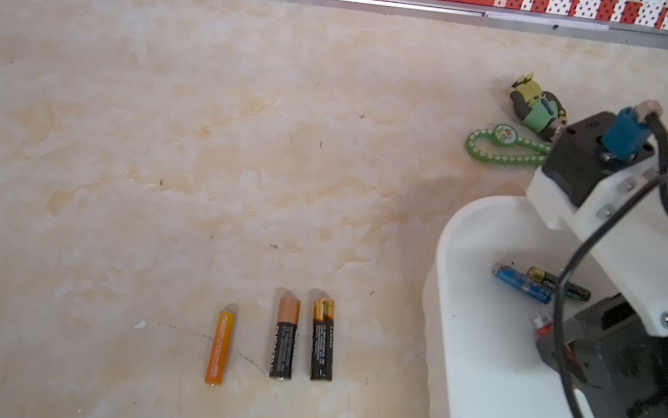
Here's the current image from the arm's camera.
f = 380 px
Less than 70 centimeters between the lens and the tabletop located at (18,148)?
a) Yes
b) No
a) Yes

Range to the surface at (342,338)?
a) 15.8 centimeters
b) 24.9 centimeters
b) 24.9 centimeters

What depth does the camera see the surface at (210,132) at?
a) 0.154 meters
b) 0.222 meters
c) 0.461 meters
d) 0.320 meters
d) 0.320 meters

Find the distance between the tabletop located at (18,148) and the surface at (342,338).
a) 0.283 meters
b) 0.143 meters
a) 0.283 meters

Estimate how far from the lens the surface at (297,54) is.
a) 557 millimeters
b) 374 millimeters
b) 374 millimeters

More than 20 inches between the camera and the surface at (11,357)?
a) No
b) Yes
a) No

